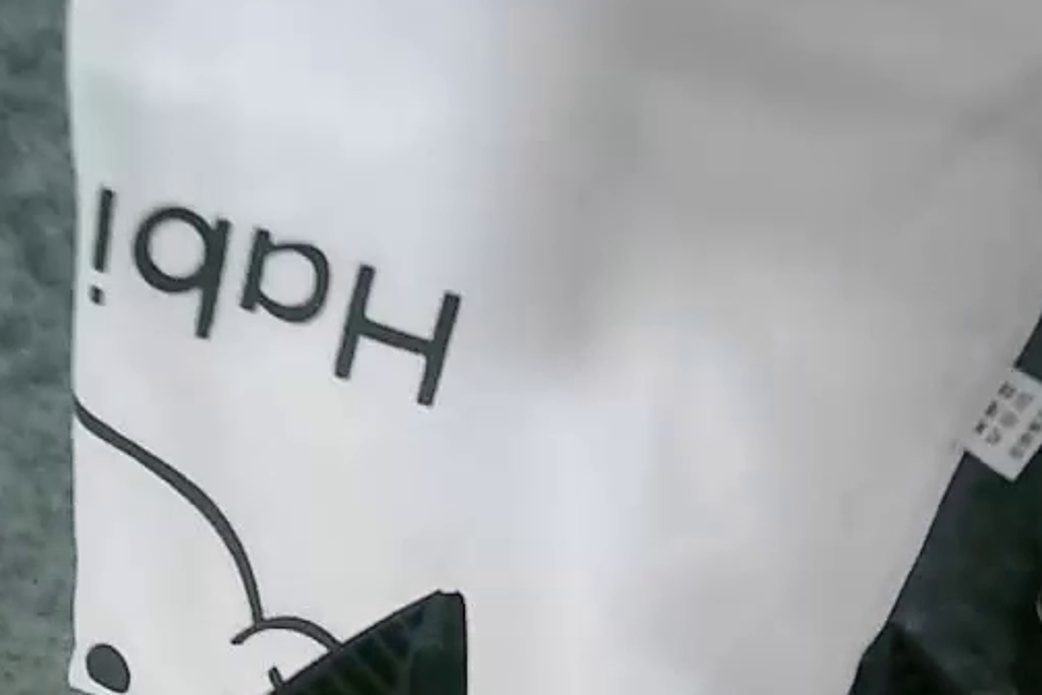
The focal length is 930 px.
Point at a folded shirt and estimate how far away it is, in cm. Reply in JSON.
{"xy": [530, 286], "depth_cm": 16.3}
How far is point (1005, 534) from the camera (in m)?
0.186
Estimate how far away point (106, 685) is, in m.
0.209
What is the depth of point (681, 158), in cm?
15.3
